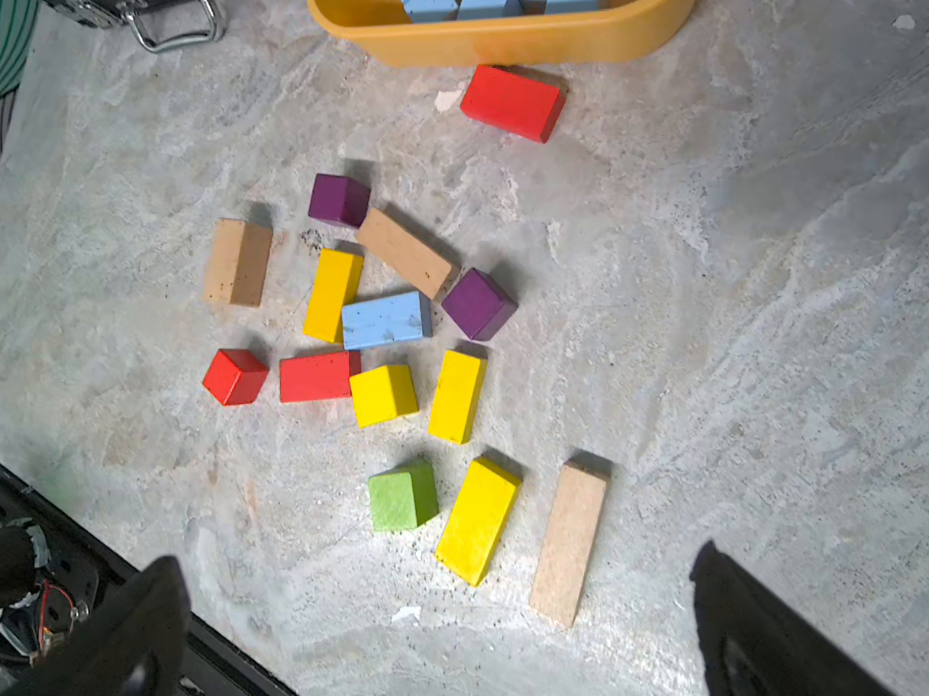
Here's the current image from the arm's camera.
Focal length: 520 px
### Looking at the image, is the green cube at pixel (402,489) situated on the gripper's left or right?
left

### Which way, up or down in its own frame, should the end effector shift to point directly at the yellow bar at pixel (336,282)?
down

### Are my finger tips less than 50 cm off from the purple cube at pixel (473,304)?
yes

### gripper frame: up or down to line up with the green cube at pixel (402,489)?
down

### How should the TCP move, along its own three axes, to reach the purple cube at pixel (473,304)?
right by 2.5 cm, down by 5.3 cm and forward by 20.4 cm

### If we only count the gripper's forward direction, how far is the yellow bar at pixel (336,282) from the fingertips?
26.3 cm

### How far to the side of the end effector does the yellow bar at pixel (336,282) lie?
left by 6.6 cm

